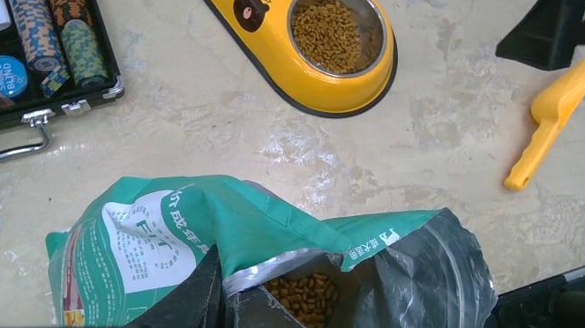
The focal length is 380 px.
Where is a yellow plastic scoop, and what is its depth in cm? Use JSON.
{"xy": [556, 101], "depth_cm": 53.8}
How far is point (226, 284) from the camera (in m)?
0.103
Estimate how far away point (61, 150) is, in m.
0.455
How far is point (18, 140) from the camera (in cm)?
44.7
